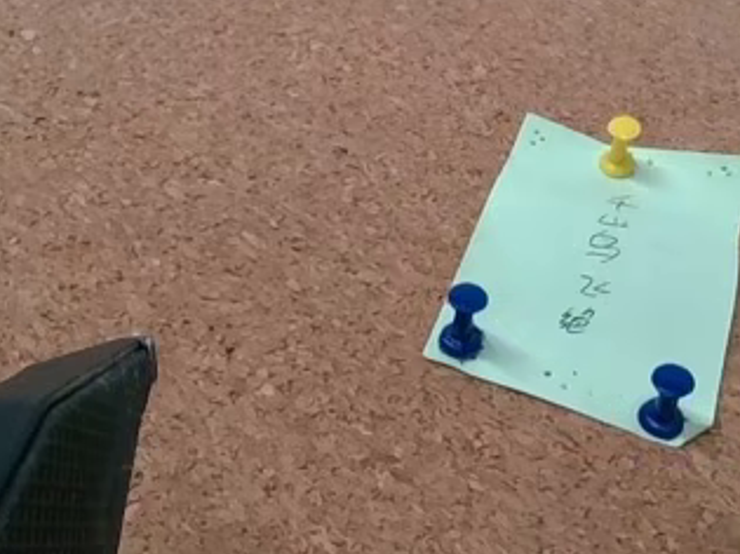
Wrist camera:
Prompt: Before I do anything, I need to know how wide the green note at (600, 285) is.
a) 10.6 centimetres
b) 3.1 centimetres
c) 5.7 centimetres
d) 19.8 centimetres
Response: c

Prompt: Distance of the corkboard at (106, 73) from the lens?
a) 43.8 centimetres
b) 23.1 centimetres
Response: b

